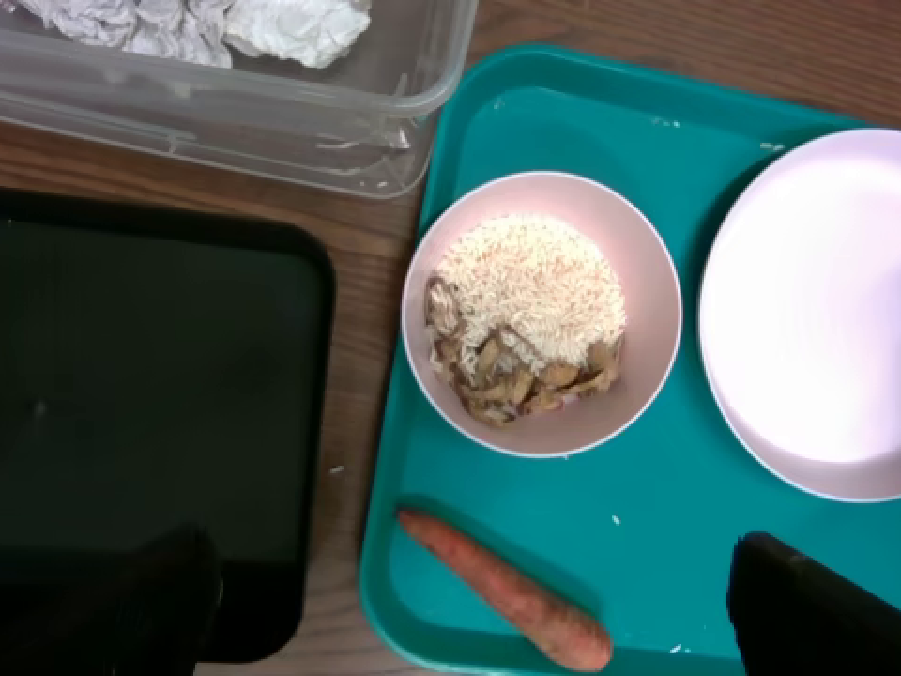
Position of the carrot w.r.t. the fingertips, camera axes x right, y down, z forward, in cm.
(3.8, 10.1, 19.1)
